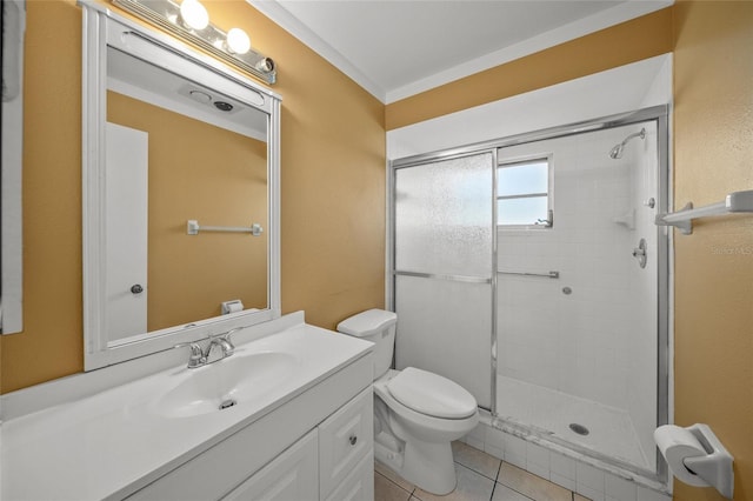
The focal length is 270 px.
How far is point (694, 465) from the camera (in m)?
0.70
